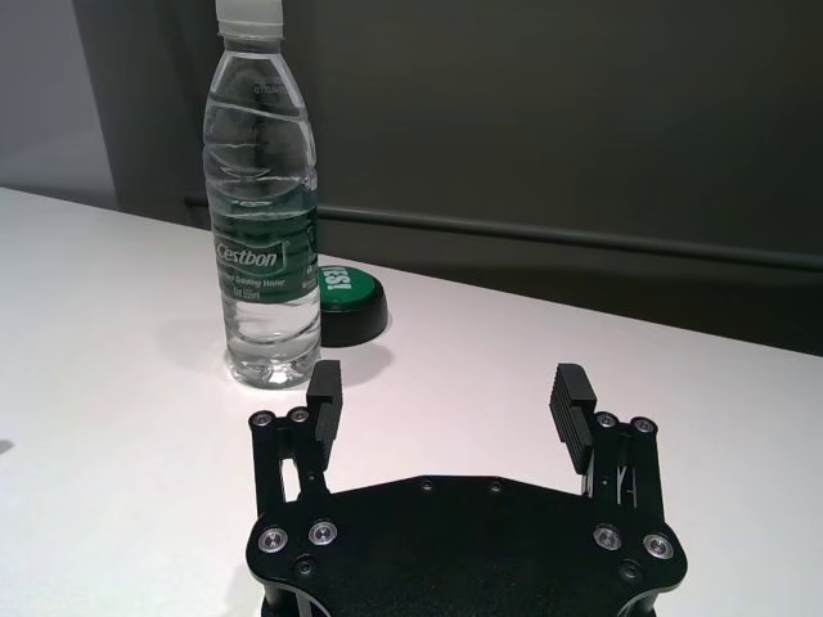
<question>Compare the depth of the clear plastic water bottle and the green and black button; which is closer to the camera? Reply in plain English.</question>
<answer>The closer one is the clear plastic water bottle.</answer>
